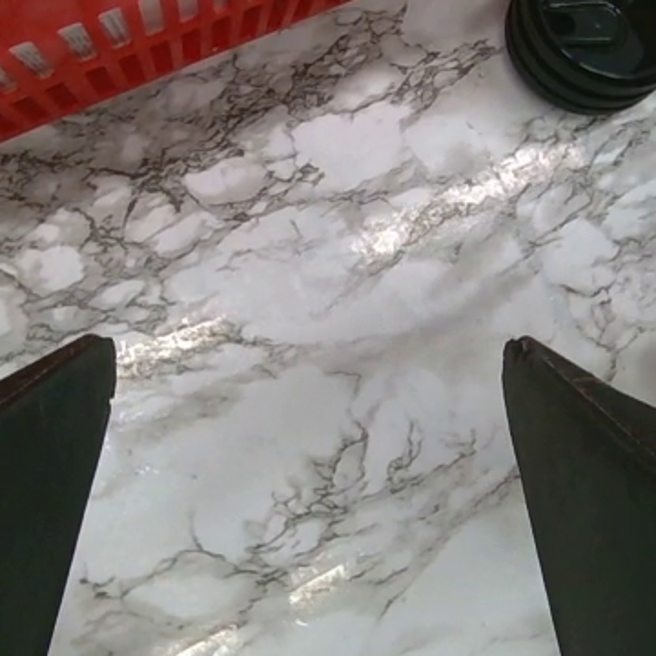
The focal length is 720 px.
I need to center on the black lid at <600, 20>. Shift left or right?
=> Right.
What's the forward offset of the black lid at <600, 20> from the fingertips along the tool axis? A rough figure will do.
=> Around 25 centimeters.
